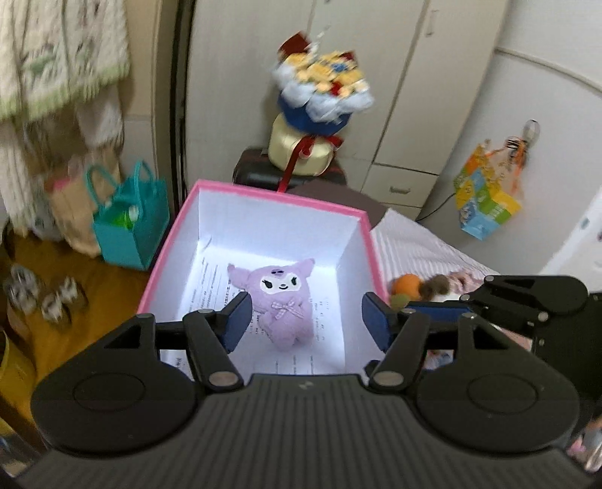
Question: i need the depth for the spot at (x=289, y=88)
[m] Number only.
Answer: 0.585

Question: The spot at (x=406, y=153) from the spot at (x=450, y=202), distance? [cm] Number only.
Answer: 29.0

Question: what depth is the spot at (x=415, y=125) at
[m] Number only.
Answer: 0.953

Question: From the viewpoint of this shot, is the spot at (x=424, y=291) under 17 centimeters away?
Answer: no

